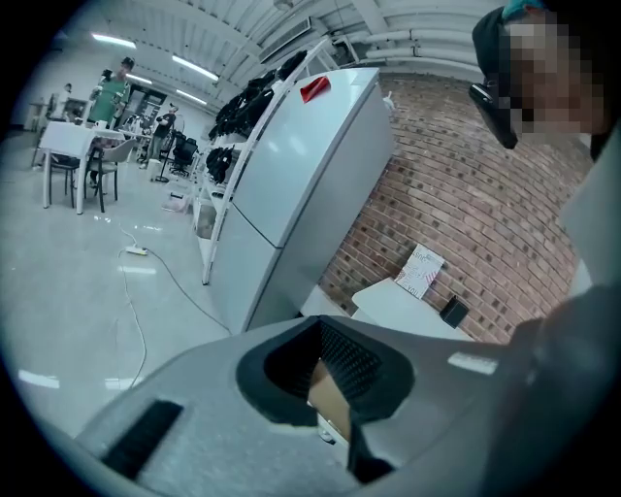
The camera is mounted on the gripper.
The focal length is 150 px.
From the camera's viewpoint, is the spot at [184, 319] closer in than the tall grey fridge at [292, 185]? no
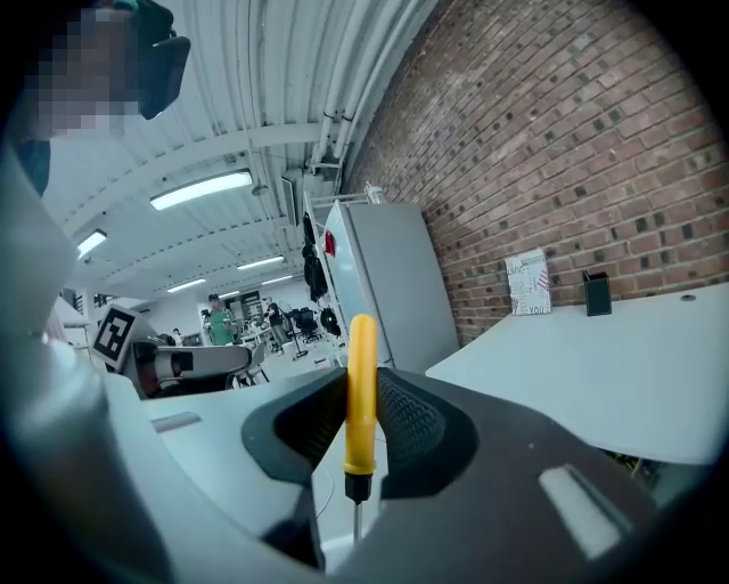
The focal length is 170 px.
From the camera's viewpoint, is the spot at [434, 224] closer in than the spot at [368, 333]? no
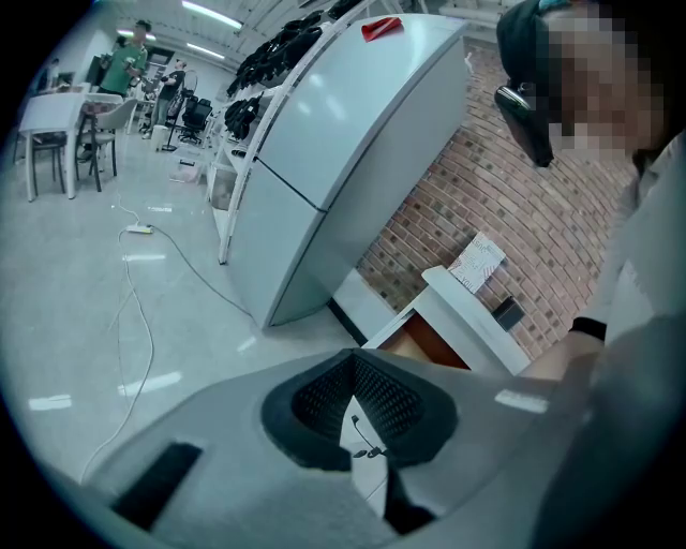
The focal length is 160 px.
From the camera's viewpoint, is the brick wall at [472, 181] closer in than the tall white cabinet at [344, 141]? no
